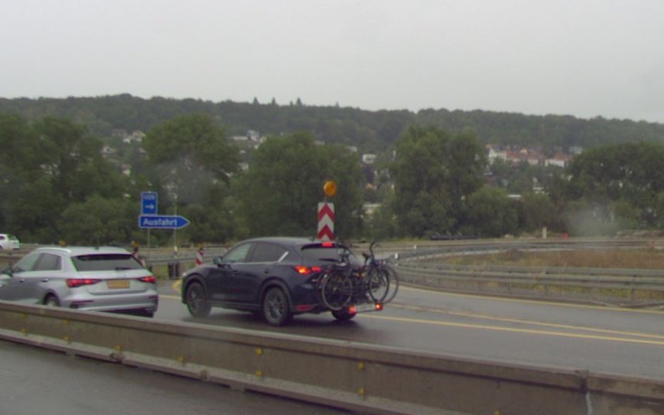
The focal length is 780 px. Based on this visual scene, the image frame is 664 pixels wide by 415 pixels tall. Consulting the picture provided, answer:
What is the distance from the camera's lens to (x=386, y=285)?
1352 centimetres

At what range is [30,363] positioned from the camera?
10.8 meters

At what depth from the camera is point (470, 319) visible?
15715 millimetres

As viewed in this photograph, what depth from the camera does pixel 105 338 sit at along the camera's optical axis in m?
10.5

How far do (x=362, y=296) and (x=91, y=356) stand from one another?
4545mm

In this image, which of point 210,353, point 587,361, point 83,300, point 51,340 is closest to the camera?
point 210,353

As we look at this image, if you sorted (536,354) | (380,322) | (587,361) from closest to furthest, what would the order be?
(587,361) → (536,354) → (380,322)

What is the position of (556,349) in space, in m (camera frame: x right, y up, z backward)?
(3.23, -1.99, -10.84)

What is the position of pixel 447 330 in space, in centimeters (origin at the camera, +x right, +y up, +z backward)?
(209, -215, -1377)

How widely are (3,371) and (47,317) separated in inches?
75.2

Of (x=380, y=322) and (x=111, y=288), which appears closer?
(x=111, y=288)

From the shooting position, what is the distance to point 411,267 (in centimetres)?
1390

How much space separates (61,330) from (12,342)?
151cm

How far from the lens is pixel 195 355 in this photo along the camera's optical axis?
8.80 metres

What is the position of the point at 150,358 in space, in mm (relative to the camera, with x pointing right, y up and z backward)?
(-2098, -1733, -9488)

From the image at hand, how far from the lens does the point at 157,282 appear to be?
13602 mm

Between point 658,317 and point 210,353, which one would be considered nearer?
point 210,353

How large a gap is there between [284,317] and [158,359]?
5.24 m

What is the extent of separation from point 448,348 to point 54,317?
5.57 meters

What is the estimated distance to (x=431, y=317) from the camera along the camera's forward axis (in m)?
16.2

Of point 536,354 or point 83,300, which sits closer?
point 536,354

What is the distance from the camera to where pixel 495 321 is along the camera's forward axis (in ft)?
49.1

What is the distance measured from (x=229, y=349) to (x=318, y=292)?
216 inches
